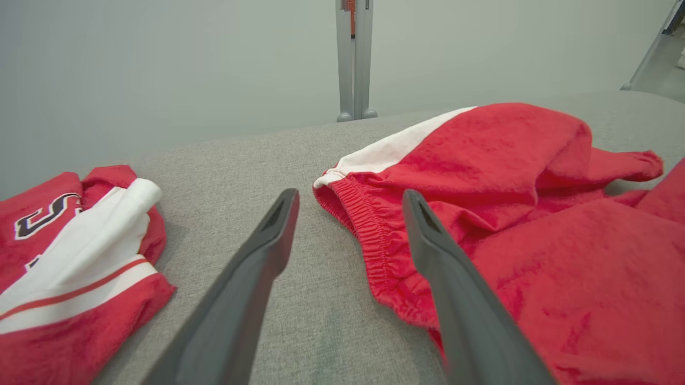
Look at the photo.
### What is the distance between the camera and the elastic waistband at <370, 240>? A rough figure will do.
The elastic waistband at <370, 240> appears at a camera distance of 16 centimetres.

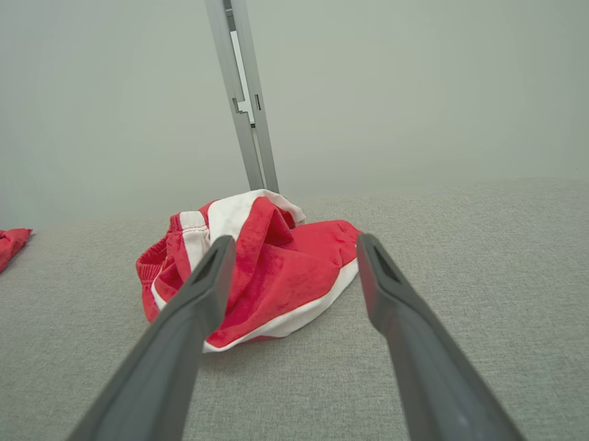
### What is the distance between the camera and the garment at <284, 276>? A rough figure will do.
The garment at <284, 276> appears at a camera distance of 24 centimetres.

